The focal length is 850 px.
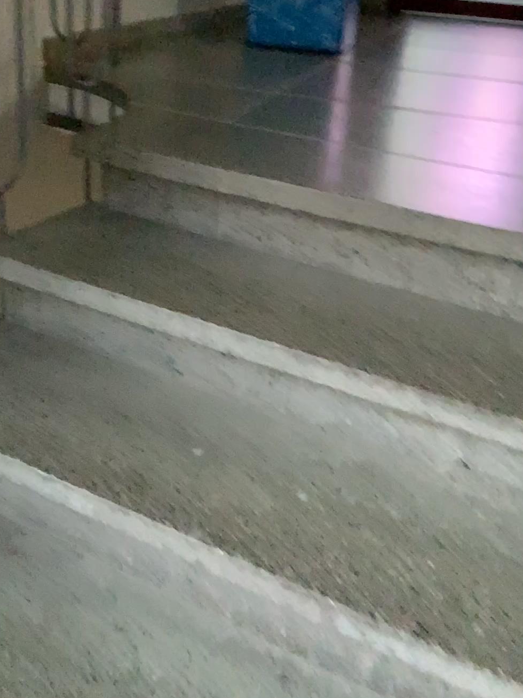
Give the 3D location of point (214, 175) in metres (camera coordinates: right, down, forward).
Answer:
(-0.09, -0.35, 1.70)

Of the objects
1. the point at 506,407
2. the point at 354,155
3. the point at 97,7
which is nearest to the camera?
the point at 506,407

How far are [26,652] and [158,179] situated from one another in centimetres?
98

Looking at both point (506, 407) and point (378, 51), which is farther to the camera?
point (378, 51)

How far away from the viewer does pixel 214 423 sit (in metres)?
1.44

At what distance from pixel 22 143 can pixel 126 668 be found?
1748 mm

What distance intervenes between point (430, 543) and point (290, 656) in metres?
0.25

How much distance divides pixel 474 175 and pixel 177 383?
29.2 inches

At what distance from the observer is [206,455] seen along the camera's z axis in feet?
4.48

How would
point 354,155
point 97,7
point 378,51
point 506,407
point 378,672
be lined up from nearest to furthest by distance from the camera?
point 378,672 → point 506,407 → point 354,155 → point 97,7 → point 378,51

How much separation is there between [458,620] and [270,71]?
1.96 m

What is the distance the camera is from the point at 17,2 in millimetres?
2300

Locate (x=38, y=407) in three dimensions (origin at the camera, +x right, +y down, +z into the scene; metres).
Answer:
(-0.38, 0.10, 1.45)

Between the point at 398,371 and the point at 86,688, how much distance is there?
0.63 m

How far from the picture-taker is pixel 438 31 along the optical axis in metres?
4.13

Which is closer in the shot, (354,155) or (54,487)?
(54,487)

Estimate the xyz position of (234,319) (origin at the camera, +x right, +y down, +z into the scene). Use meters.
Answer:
(-0.05, -0.05, 1.43)

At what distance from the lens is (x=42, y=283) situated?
1528 mm

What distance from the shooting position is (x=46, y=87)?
2.48 m

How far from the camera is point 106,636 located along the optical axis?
124cm

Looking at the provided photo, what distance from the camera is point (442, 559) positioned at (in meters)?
1.20

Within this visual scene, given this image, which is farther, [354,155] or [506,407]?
[354,155]

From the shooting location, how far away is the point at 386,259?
1603 millimetres
